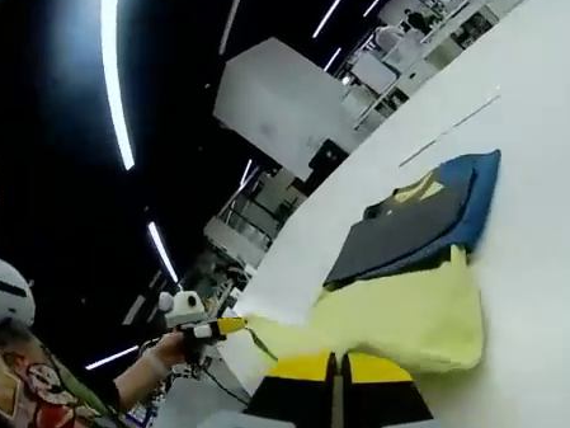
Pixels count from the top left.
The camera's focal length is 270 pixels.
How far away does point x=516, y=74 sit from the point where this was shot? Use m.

Maybe 0.295 m.

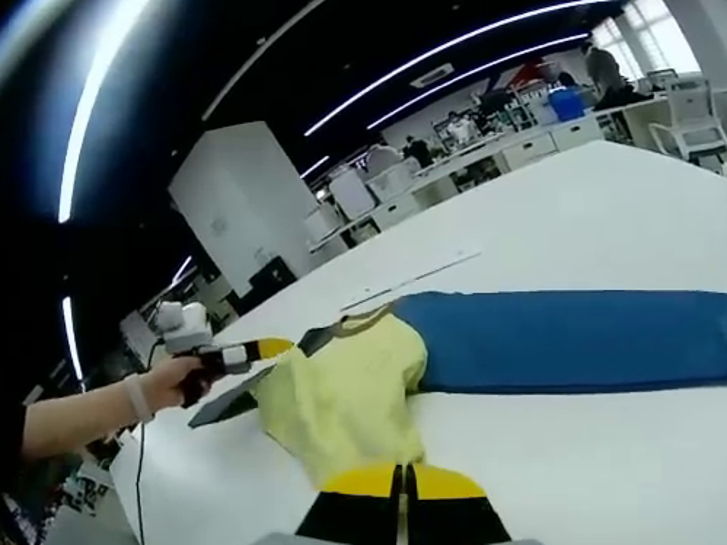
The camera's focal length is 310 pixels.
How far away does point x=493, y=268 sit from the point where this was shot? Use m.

Maybe 0.376 m.

